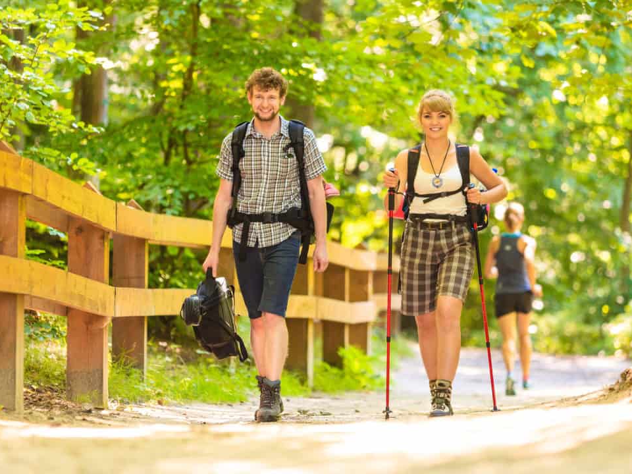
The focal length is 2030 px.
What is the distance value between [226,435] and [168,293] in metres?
6.62

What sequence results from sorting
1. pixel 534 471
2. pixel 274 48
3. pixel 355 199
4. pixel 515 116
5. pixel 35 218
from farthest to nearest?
pixel 515 116 > pixel 355 199 > pixel 274 48 > pixel 35 218 > pixel 534 471

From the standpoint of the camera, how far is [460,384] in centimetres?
2529

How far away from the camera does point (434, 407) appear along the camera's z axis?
12.5 meters

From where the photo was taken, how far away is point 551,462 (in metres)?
6.63

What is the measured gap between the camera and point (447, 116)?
1313cm

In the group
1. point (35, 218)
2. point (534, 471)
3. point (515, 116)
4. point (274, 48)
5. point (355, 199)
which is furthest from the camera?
point (515, 116)

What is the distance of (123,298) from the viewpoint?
45.5 ft

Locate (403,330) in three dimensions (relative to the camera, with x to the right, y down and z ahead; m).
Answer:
(2.13, 2.29, 49.40)

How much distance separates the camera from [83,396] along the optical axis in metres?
12.8

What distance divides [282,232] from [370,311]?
1176cm

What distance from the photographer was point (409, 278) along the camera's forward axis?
43.3 feet

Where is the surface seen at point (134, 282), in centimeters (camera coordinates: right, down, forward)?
(-134, 33, 1500)

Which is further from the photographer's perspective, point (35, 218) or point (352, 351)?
point (352, 351)

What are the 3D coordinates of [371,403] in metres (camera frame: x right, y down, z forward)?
(0.48, 1.44, 17.47)

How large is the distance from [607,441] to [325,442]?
56.6 inches

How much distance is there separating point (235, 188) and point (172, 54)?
10.3 meters

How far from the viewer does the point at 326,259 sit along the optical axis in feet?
41.1

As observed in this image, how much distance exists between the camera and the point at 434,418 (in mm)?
11005

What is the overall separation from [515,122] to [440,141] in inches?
1006

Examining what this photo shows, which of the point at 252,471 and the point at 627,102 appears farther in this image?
the point at 627,102

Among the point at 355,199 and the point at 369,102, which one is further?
the point at 355,199

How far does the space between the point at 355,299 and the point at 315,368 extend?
2379mm
